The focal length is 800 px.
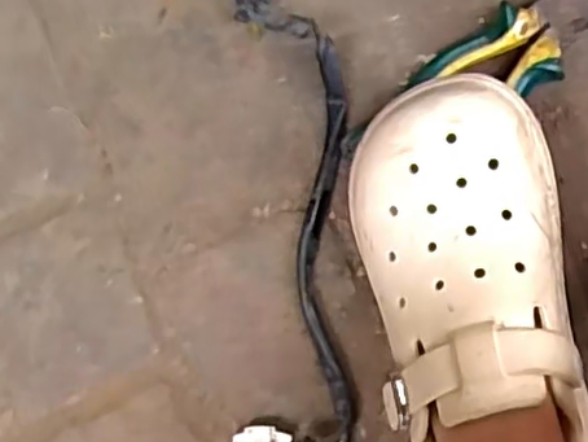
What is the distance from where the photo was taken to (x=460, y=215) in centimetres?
37.2

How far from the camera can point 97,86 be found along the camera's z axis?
499 millimetres

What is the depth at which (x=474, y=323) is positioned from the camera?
36.1cm

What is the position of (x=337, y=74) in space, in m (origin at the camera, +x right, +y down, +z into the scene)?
(0.025, -0.082, 0.453)

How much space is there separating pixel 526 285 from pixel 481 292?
2.1 cm

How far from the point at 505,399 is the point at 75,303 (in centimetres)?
27.5

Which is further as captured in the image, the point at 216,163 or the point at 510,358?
the point at 216,163

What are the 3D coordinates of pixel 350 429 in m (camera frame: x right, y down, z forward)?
(0.033, 0.122, 0.463)

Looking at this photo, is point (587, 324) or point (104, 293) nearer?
point (587, 324)

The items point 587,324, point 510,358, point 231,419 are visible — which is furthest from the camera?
point 231,419

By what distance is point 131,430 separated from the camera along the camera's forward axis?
1.615ft

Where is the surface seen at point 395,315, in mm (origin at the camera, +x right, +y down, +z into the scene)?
(51, 47, 397)

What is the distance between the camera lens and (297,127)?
478 mm

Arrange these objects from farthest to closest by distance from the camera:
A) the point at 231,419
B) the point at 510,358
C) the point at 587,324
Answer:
the point at 231,419
the point at 587,324
the point at 510,358

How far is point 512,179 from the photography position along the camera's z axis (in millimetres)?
369

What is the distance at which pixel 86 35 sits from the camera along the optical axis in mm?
501

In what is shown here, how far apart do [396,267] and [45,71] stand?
261mm

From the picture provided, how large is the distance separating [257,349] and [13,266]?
0.16 meters

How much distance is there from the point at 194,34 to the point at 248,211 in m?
0.11

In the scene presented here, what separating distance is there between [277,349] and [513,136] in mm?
197

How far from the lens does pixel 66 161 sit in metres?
0.50

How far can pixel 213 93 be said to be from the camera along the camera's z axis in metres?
0.48
